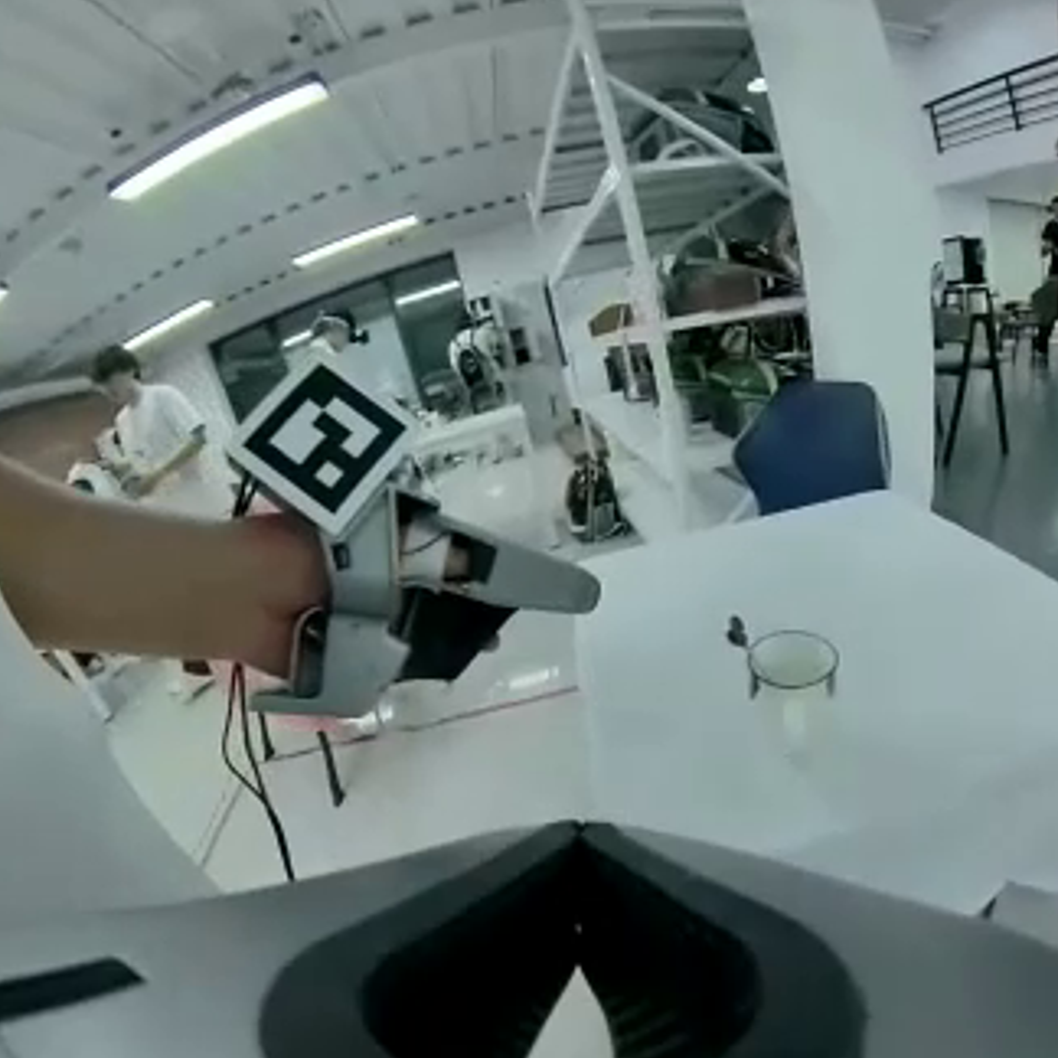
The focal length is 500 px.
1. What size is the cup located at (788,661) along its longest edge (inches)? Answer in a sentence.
In real life, the cup located at (788,661) is about 4.4 in long.
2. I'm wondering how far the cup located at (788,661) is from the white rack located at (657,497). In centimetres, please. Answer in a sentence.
The segment joining the white rack located at (657,497) and the cup located at (788,661) has a length of 206.7 cm.
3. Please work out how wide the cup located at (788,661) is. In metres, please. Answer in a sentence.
The width across the cup located at (788,661) works out to 0.069 m.
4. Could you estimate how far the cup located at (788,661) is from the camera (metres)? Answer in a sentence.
Seen from the camera, the cup located at (788,661) lies at a depth of 0.436 m.
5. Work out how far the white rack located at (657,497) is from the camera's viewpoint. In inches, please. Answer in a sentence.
The white rack located at (657,497) appears at a camera distance of 96.0 in.
